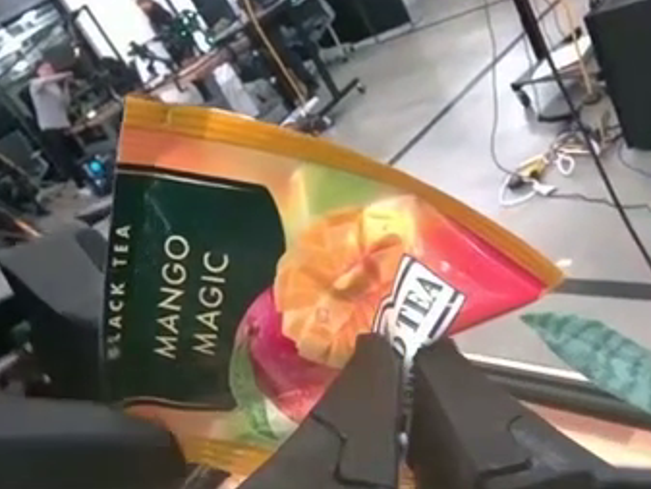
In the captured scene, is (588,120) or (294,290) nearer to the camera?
(294,290)

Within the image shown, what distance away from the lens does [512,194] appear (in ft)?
8.497

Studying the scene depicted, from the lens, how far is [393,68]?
17.046ft

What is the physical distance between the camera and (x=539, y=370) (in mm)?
524

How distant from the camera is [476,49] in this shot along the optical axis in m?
4.446

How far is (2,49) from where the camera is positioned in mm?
5009

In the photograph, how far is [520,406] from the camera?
0.077 m

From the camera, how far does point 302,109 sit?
506.5 cm

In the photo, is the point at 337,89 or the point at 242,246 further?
the point at 337,89

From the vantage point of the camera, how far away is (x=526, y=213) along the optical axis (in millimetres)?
2410

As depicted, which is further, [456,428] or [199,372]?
[199,372]

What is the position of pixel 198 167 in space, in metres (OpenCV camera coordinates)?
(-0.022, -0.013, 0.110)

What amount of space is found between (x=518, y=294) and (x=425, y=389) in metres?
0.035

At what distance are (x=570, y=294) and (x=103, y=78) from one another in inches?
178.40

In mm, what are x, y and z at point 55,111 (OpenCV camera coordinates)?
(-2222, -1094, 5192)

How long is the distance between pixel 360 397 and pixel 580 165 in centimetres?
265.1

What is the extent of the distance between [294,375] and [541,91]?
3.408m
